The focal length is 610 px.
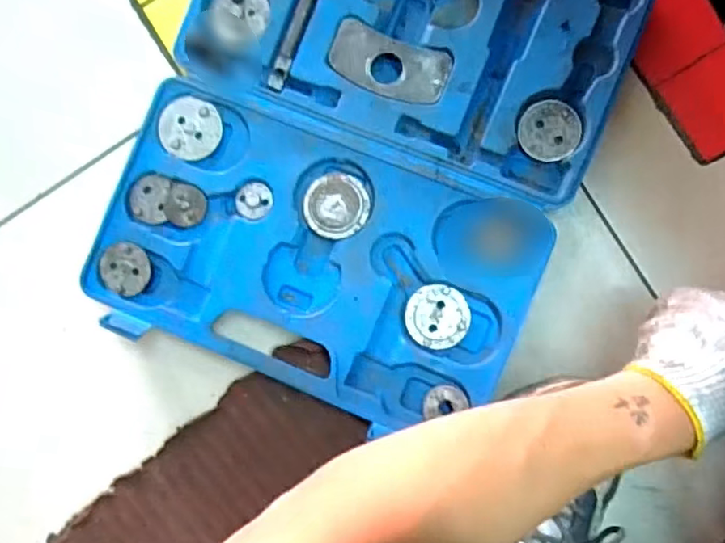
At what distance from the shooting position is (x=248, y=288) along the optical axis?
0.49 m

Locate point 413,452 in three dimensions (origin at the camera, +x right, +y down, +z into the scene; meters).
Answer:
(0.024, 0.087, 0.291)

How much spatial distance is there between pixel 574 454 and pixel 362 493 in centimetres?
12.3

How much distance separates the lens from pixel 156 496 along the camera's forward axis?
51.6 centimetres

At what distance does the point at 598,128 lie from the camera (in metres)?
0.46

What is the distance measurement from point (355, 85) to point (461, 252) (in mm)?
157

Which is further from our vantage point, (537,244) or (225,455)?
(225,455)

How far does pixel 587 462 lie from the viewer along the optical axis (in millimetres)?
320

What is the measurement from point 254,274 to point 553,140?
0.26m

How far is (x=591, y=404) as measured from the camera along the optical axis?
339 millimetres

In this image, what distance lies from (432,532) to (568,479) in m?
0.09

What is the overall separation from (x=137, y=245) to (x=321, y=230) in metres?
0.15

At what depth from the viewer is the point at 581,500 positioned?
42.2 centimetres

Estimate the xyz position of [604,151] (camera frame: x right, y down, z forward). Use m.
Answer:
(0.191, -0.094, 0.477)

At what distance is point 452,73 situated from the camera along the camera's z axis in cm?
47.4

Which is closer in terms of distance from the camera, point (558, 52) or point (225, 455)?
point (558, 52)

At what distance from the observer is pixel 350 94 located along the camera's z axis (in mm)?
483

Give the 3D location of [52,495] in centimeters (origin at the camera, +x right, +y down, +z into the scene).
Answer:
(-31.3, 22.7, 61.3)

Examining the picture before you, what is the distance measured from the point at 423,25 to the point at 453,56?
39mm

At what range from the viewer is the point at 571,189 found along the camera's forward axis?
46.3 cm
